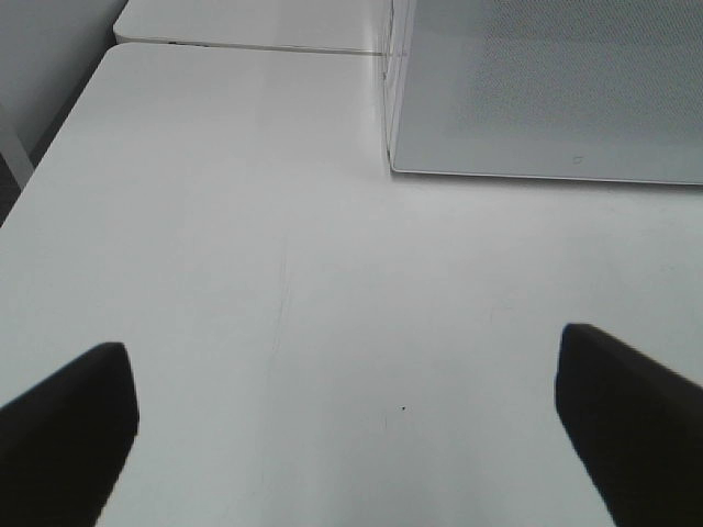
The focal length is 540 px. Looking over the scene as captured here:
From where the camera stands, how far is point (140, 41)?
0.70 meters

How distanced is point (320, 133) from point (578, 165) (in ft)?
0.85

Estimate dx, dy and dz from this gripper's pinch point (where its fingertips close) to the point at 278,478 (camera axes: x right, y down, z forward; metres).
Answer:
(-0.044, 0.116, 0.218)

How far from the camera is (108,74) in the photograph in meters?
0.65

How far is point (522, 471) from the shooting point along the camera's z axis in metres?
0.35

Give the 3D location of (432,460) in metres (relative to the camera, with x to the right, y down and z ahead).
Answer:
(0.053, 0.142, 0.349)

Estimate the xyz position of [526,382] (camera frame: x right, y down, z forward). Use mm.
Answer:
(127, 102, 389)

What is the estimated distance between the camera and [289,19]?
2.471 ft

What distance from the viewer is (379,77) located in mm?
659

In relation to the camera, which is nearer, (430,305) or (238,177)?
(430,305)

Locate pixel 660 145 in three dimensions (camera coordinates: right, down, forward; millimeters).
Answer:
(280, -85, 493)

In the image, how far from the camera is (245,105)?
2.002ft

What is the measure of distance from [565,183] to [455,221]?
128 millimetres

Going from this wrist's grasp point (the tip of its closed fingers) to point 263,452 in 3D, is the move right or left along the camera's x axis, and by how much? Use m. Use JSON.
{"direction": "left", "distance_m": 0.055}

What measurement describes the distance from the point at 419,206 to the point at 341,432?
228 mm

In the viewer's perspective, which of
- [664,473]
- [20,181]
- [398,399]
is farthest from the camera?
[20,181]

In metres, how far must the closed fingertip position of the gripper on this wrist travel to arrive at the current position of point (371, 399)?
0.27

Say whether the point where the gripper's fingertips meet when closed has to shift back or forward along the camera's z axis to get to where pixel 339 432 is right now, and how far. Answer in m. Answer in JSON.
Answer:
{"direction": "forward", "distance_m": 0.239}

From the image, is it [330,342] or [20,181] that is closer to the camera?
[330,342]

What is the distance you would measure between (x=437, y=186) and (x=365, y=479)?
0.29 metres

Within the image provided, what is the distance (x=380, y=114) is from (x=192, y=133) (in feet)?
0.67

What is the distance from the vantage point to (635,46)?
42.6 cm

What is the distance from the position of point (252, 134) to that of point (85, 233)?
0.638 feet

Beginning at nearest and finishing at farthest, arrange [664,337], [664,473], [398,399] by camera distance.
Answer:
1. [664,473]
2. [398,399]
3. [664,337]

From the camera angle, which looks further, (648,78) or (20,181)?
(20,181)

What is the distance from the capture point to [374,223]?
1.615 feet

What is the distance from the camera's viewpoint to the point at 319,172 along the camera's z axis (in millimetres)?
538
